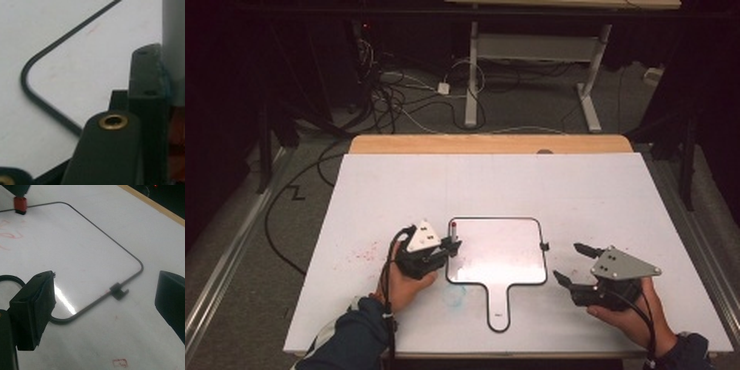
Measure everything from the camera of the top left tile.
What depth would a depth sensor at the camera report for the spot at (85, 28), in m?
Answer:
It's 0.190 meters away.
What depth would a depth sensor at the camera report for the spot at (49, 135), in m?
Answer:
It's 0.149 meters away.
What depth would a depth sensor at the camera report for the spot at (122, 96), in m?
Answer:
It's 0.094 meters away.
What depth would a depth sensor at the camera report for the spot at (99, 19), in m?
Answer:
It's 0.194 meters away.
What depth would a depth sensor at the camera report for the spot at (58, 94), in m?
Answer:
It's 0.160 meters away.
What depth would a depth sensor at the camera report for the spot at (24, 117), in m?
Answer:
It's 0.158 meters away.
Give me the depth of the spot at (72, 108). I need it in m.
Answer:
The camera is 0.154 meters from the spot at (72, 108).
